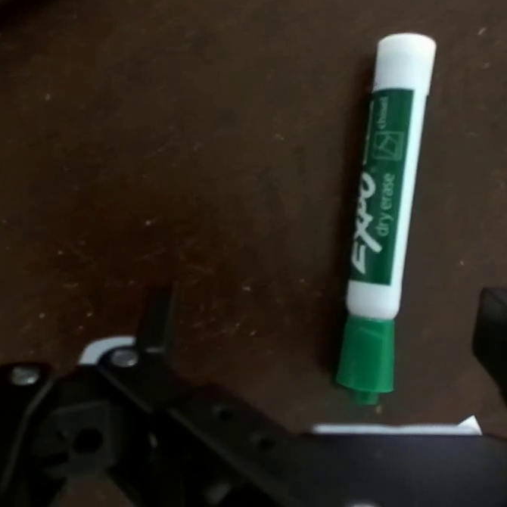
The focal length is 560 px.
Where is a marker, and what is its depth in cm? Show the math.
Pixel: (387, 190)
Opposite edges: (361, 401), (407, 33)
Size in pixels = √((407 − 361)² + (401 − 33)²) = 371 px
Real size ≈ 12.1 cm
Depth = focal length × real size / size in pixels = 560 × 12.1 / 371 = 18.3 cm
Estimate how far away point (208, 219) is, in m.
0.19
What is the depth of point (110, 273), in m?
0.18
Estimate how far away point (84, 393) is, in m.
0.11
